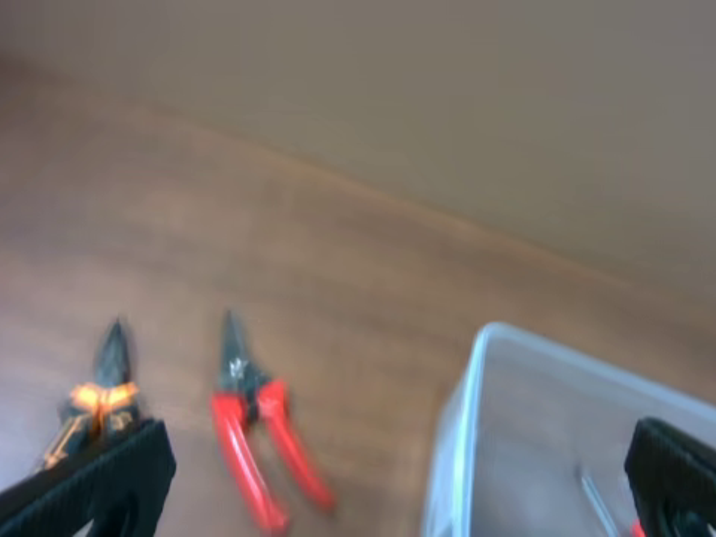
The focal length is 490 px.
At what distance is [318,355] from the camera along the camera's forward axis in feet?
1.32

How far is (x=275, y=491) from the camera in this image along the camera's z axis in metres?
0.31

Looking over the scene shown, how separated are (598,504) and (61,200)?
524 millimetres

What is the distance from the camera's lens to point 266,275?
456 millimetres

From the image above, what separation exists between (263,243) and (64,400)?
8.51 inches

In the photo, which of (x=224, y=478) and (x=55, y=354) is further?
(x=55, y=354)

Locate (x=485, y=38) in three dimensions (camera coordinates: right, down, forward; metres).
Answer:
(0.134, -0.241, 0.495)

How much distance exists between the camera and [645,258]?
24.44 inches

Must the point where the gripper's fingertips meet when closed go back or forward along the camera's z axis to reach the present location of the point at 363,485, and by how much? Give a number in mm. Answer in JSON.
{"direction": "forward", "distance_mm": 236}

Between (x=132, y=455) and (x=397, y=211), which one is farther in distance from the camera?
(x=397, y=211)

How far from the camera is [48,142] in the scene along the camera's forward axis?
51.0 centimetres

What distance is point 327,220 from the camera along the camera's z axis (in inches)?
21.41

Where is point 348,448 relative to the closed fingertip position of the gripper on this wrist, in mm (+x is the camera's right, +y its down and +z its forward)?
(-15, 95, 253)

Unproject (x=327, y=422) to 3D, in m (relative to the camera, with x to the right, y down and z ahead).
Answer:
(-0.022, 0.113, 0.359)

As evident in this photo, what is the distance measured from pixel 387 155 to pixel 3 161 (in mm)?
385

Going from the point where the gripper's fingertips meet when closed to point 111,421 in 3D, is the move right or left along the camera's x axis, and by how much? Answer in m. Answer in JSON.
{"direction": "left", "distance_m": 0.155}

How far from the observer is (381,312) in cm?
45.8

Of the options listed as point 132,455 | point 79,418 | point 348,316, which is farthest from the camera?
point 348,316

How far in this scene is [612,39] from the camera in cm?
46.9

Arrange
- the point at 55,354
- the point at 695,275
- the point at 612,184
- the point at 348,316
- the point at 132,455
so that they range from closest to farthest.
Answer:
the point at 132,455
the point at 55,354
the point at 348,316
the point at 612,184
the point at 695,275

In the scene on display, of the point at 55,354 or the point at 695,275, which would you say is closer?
the point at 55,354

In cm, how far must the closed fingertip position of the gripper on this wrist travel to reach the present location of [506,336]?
25.1

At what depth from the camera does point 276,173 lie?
0.58m

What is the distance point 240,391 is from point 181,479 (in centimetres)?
6.5

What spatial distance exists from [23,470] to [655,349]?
58.9cm

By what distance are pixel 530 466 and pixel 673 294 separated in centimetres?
42.0

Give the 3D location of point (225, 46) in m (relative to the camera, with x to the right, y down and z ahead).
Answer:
(-0.147, -0.249, 0.559)
